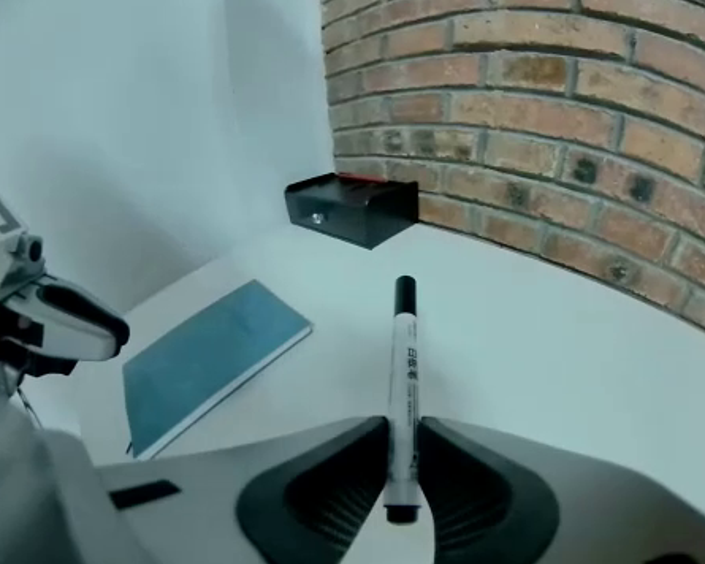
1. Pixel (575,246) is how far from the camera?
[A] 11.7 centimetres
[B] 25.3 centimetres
B
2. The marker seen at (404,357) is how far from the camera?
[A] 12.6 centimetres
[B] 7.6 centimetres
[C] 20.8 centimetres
A
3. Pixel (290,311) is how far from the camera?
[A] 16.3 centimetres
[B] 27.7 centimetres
B
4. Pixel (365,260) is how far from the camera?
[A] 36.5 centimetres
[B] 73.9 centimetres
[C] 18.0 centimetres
A
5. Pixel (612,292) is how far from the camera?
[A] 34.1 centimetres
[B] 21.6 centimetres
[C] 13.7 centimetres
B
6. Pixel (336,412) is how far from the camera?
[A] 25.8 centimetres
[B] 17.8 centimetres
B
